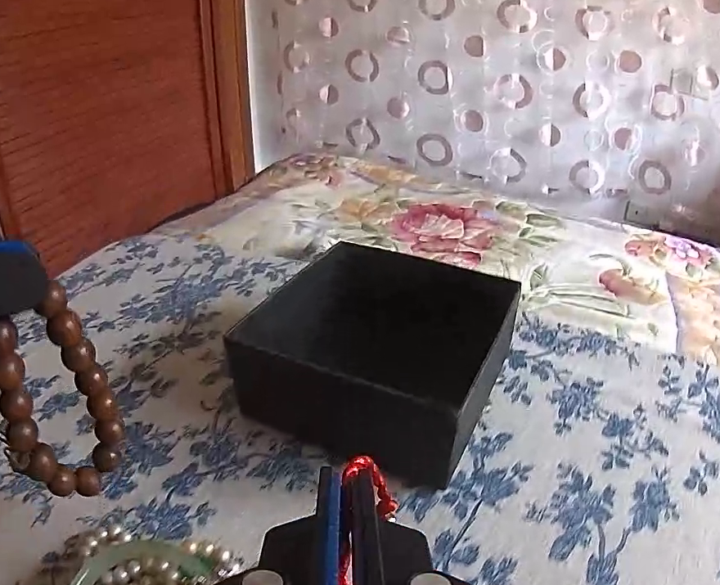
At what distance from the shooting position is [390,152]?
221.6 centimetres

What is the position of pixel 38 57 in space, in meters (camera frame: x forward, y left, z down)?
(0.779, 0.626, -0.496)

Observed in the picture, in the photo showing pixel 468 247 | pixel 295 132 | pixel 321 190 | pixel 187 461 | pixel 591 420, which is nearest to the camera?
pixel 187 461

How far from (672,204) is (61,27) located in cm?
212.0

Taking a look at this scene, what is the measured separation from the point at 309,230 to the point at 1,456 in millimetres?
985

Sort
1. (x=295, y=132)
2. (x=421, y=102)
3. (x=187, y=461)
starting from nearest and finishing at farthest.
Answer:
(x=187, y=461) → (x=421, y=102) → (x=295, y=132)

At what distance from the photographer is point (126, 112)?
3.451 feet

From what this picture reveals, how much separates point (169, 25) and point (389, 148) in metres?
1.268

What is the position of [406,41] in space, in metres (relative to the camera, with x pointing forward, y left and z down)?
(1.941, -0.198, -1.068)

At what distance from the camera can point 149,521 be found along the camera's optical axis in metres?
0.216

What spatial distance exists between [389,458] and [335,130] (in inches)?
86.49

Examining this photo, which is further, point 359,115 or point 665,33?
point 359,115

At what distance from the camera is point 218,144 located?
1.402 meters

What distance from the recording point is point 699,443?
0.827ft

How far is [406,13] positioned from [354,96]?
0.457 m

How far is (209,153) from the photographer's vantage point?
54.08 inches

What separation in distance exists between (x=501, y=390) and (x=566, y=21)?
1.900 meters

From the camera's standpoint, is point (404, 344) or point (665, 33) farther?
point (665, 33)

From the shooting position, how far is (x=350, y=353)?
24.3cm

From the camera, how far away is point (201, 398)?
29.7 cm

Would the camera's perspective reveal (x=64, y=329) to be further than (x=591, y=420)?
No

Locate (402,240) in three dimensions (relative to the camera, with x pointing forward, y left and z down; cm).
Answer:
(116.9, -9.8, -12.2)

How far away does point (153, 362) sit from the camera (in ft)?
1.069
